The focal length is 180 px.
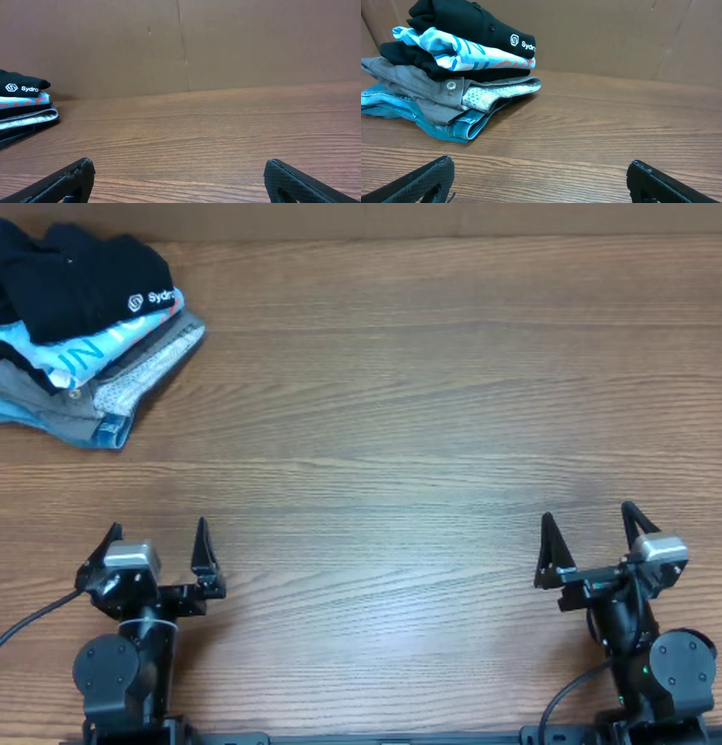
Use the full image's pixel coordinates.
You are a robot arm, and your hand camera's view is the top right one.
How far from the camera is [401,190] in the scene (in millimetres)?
61

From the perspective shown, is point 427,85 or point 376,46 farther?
point 376,46

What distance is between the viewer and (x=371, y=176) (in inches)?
9.62

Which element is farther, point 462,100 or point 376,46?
point 376,46

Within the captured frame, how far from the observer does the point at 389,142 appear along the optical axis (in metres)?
0.294

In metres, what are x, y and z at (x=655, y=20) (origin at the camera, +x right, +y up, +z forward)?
(0.323, 0.233, 0.519)

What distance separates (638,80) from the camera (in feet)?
1.992

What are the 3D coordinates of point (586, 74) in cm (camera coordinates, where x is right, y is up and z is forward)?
(14.4, 8.9, 60.2)

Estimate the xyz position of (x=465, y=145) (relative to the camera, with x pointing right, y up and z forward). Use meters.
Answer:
(-0.129, -0.072, 0.305)

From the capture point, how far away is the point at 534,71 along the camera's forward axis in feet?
1.918

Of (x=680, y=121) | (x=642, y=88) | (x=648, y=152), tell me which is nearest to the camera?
(x=648, y=152)

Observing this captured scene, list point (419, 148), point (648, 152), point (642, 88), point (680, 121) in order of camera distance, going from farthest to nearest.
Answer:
point (642, 88) → point (680, 121) → point (648, 152) → point (419, 148)

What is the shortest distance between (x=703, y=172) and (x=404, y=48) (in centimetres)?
55.9

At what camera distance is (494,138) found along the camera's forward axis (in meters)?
0.326

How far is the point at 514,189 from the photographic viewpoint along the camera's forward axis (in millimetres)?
249

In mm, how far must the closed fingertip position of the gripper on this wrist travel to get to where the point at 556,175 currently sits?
196

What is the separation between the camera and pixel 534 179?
26.5cm

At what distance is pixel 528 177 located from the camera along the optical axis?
266 mm

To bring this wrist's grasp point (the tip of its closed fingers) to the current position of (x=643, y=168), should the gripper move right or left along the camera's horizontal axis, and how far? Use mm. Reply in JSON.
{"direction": "right", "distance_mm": 47}

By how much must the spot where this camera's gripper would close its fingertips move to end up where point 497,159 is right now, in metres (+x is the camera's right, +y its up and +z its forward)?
(-0.069, -0.057, 0.193)

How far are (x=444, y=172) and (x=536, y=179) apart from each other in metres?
0.198

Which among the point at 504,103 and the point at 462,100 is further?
the point at 504,103

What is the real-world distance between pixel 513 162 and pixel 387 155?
0.190 metres

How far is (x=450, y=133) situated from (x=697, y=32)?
70.2 centimetres

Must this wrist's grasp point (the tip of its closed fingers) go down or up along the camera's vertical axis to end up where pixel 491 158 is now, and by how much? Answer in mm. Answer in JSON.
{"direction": "down", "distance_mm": 55}

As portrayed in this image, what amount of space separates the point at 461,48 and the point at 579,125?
258mm

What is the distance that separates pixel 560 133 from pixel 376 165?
0.287m
